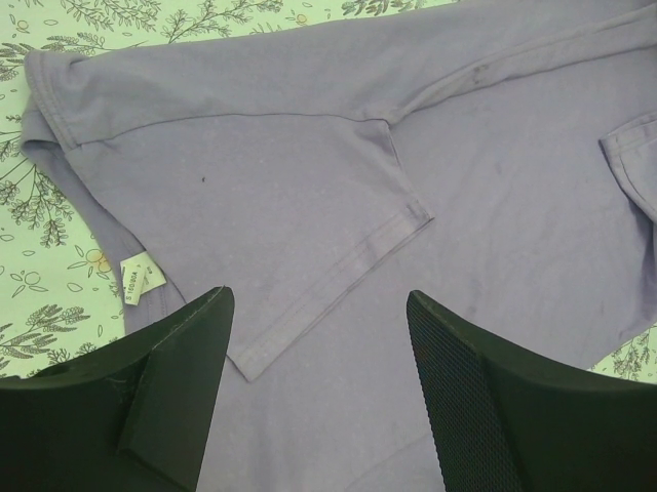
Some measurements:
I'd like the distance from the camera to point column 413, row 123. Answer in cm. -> Approx. 34.2 centimeters.
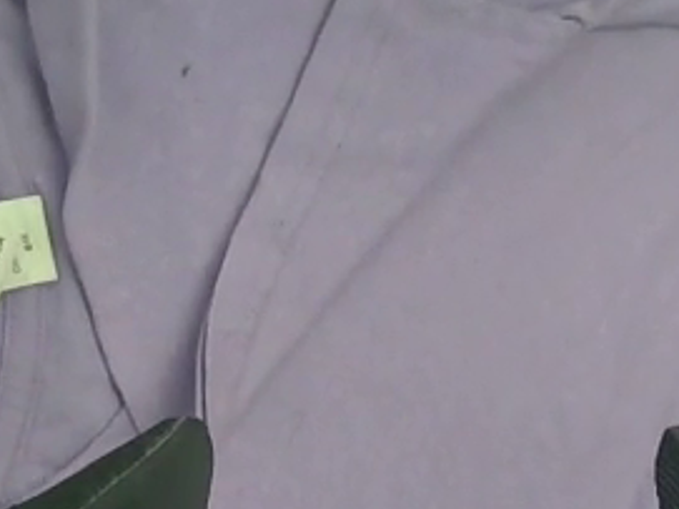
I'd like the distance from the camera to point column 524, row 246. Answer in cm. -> Approx. 36.4 centimeters.
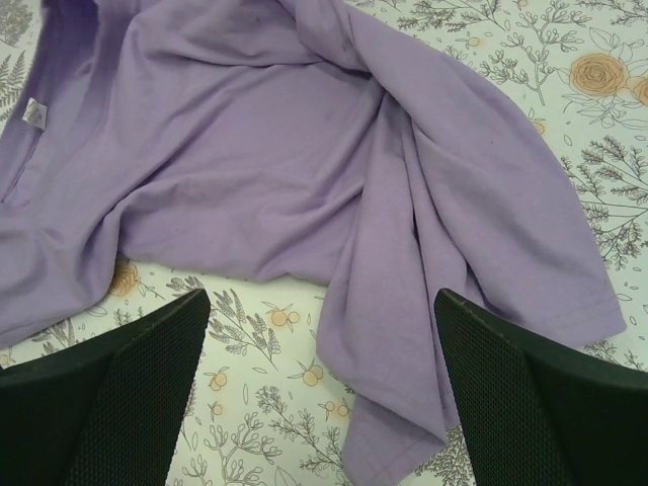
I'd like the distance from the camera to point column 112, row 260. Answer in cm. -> Approx. 30.5 centimeters.
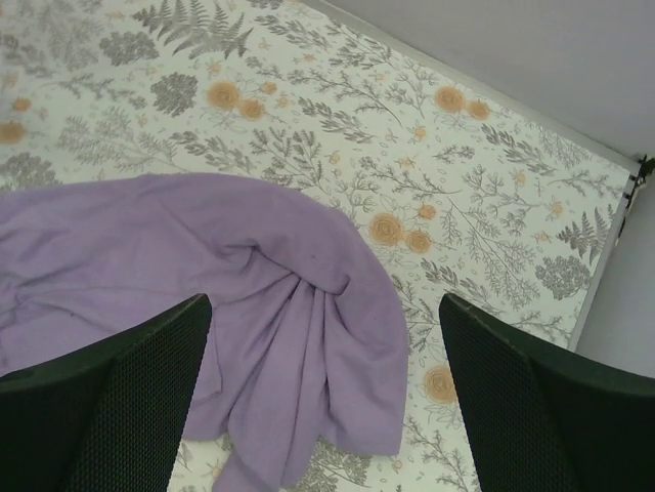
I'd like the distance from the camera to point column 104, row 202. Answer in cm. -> Approx. 45.3 centimeters.
